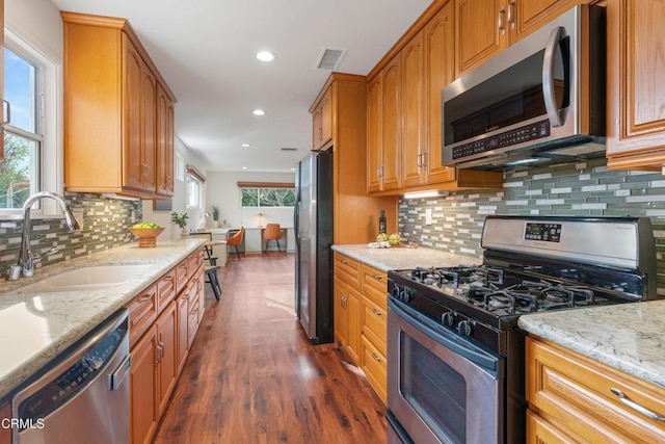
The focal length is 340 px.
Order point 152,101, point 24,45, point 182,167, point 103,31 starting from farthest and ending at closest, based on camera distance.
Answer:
point 182,167 > point 152,101 > point 103,31 > point 24,45

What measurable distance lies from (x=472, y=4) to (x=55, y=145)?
8.03 feet

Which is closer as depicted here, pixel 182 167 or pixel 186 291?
pixel 186 291

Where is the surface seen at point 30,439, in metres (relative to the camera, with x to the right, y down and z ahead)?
(-0.64, 0.46, 0.72)

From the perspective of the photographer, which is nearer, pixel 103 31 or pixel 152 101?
pixel 103 31

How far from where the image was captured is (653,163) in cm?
96

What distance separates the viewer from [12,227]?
1.62 meters

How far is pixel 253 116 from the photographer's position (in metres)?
4.23

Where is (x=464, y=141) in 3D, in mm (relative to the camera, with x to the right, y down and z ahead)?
(636, -384, 1609)

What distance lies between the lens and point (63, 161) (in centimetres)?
206

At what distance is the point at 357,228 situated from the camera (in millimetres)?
2979

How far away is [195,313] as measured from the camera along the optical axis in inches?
117

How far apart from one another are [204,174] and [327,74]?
6.69 meters

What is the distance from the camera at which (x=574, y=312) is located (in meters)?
0.96

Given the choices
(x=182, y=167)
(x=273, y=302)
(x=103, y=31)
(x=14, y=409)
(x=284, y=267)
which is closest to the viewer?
(x=14, y=409)

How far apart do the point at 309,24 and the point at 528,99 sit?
4.89 ft

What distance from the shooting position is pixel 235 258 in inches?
326

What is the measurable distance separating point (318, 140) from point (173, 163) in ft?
5.33

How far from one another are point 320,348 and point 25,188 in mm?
2261

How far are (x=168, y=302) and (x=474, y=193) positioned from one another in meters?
1.97

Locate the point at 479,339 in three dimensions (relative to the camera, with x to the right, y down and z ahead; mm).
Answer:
(452, 361, 1032)

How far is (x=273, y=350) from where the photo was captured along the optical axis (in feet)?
9.16

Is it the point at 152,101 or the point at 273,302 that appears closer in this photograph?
the point at 152,101
